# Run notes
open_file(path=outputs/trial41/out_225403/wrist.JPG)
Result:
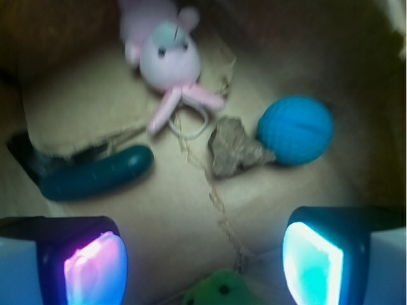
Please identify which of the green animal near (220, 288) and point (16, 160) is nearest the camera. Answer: The green animal near (220, 288)
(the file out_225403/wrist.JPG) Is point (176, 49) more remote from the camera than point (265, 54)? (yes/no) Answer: No
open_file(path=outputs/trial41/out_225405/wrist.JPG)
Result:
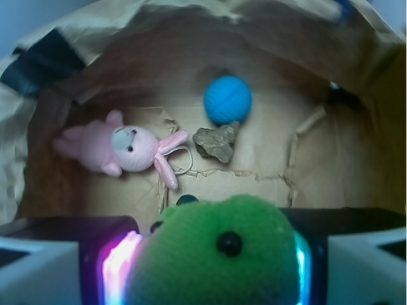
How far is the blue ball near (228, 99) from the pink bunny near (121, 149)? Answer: 90 mm
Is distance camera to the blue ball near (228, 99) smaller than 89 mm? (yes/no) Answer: No
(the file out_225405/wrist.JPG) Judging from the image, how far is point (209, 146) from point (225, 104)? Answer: 34 mm
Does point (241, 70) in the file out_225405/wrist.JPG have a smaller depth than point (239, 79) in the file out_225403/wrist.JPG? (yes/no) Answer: No
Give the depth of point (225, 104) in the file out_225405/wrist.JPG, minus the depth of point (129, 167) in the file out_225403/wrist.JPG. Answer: 46 mm
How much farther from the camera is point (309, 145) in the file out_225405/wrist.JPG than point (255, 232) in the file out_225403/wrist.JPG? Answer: 52 mm
